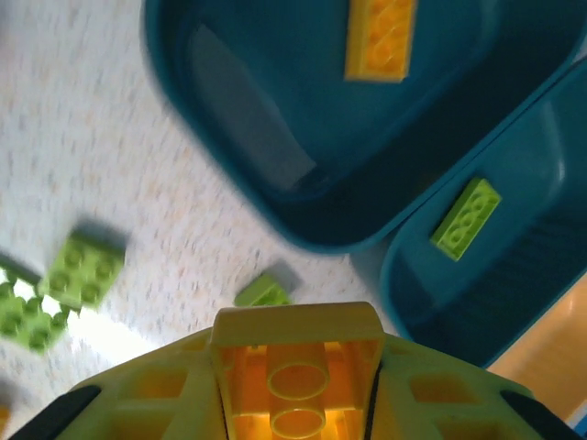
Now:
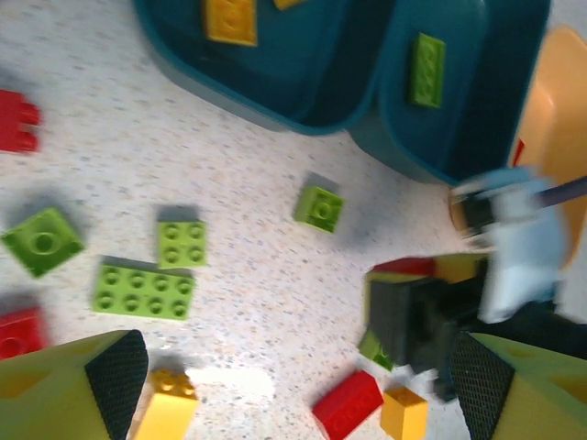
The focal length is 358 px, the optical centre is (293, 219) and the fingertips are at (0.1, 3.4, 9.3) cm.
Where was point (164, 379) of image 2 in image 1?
out of view
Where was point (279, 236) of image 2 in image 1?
[208, 309]
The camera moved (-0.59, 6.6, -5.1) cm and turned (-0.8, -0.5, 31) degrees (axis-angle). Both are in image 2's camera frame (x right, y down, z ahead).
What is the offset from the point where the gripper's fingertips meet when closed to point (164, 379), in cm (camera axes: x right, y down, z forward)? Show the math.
Match in image 1: out of view, so can't triangulate
Estimated depth ≈ 24.6 cm
Right of the camera = (x - centre x) · depth / focal length = (164 - 293) · 24.6 / 358 = -8.9 cm
Down from the camera = (y - centre y) · depth / focal length = (379 - 219) · 24.6 / 358 = 11.0 cm
From the fingertips = (right, down, depth) - fingertips = (-8.9, 11.0, 24.6) - (0.1, 3.4, 9.3) = (-9.0, 7.6, 15.3) cm
Would closing now pinch that exact spot? no
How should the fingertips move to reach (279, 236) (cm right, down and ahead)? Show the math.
Match in image 1: (208, 309)
Lens distortion: small
Without the rotation = (208, 309) rotated by (0.8, 0.5, -31) degrees = (268, 334)
Shift in y = 334 - 236 = 98 px
Pixels from centre = 334 - 219 = 115 px
Depth = (focal length · move down - pixels from centre · move ahead) / shift = (358 · 6.6 - 115 · (-5.1)) / 98 = (2362.8 - (-586.5)) / 98 = 2949.3 / 98 = 30.1 cm
Right of the camera = (x - centre x) · depth / focal length = (279 - 293) · 30.1 / 358 = -1.2 cm
Down from the camera = (y - centre y) · depth / focal length = (236 - 219) · 30.1 / 358 = 1.4 cm
From the fingertips = (right, down, depth) - fingertips = (-1.2, 1.4, 30.1) - (0.1, 3.4, 9.3) = (-1.3, -2.0, 20.8) cm
Would closing now pinch that exact spot? no
